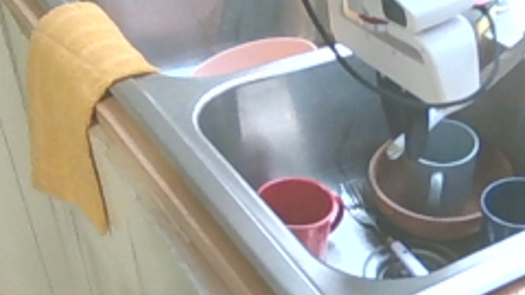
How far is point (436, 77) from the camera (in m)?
0.713
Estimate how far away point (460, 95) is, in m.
0.731
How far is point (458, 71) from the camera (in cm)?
72.0
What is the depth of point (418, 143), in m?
0.851
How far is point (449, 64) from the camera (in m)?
0.713
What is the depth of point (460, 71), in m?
0.721
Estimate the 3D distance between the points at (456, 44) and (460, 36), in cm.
0.9
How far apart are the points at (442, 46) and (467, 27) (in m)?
0.029
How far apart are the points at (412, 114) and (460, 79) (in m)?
0.103
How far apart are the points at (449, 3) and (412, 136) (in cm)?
17.3
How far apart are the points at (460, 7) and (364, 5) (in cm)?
8.3
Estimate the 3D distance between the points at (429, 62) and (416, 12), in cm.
4.3
